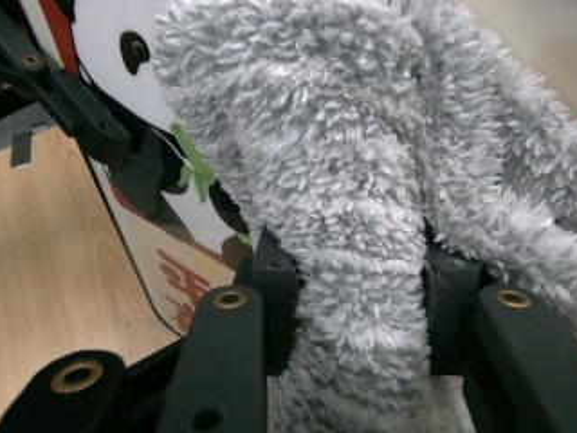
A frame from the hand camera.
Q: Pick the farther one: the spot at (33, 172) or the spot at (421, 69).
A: The spot at (33, 172).
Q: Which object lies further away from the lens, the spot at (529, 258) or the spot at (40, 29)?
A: The spot at (40, 29).
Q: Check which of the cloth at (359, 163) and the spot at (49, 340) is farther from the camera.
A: The spot at (49, 340).
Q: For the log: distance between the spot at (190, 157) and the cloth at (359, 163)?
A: 0.099 m.
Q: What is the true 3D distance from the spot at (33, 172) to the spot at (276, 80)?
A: 0.459 m.
